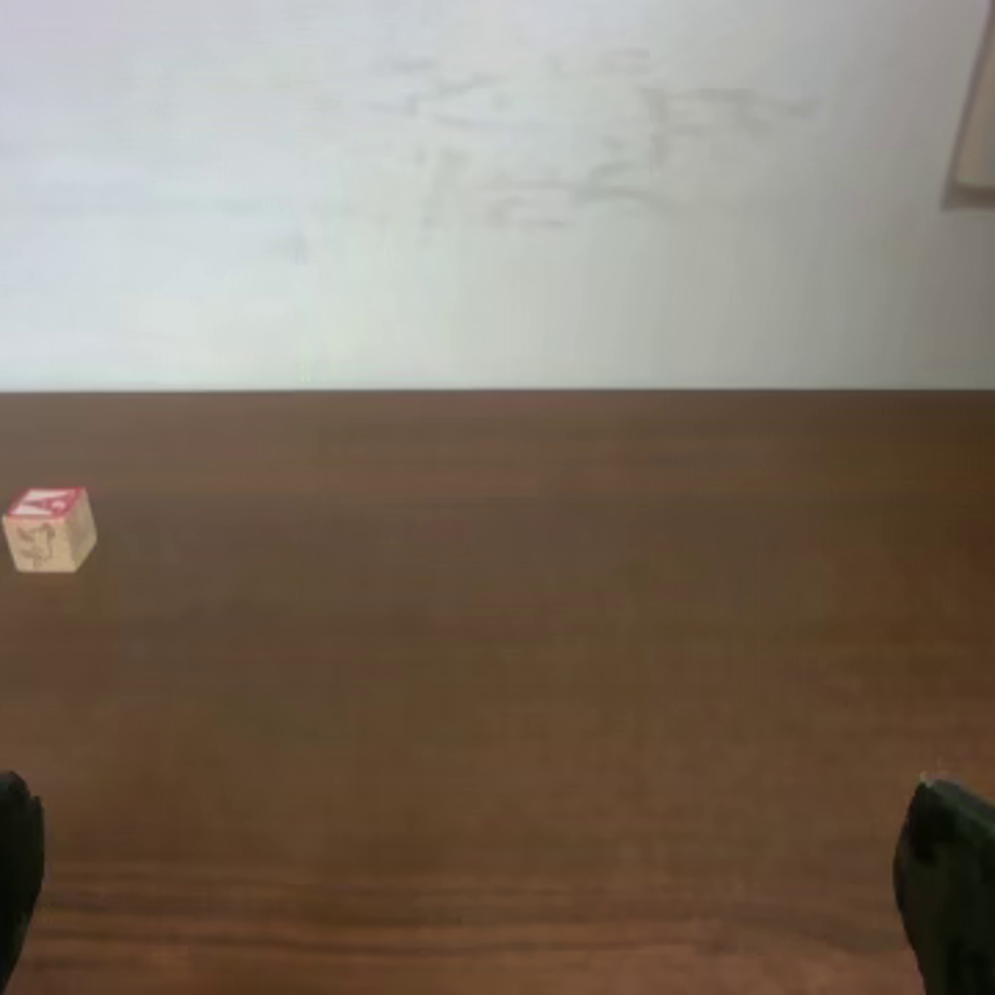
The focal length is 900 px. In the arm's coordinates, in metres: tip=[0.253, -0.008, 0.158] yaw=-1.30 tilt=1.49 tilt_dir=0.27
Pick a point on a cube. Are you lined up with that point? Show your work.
Cube: pixel (51, 529)
Spot straight below the gripper: below the image
Gap right in the image ≈ -0.199 m
Gap up in the image ≈ 0.293 m
Image right, in the arm's axes = (cos(yaw), sin(yaw)) = (cos(-1.30), sin(-1.30)) = (0.267, -0.964)
Image up, in the arm's axes = (-sin(yaw), cos(yaw)) = (0.964, 0.267)
Move = gap right × image right + gap up × image up = -0.199 × (0.267, -0.964) + 0.293 × (0.964, 0.267) = (0.229, 0.270) m
Goal = tip + move = (0.253, -0.008) + (0.229, 0.270) = (0.482, 0.262) m
Distance to move = √(0.229² + 0.270²) = 0.354 m
Lined up (within 0.02 m)? 0.354 ≥ 0.02, so no
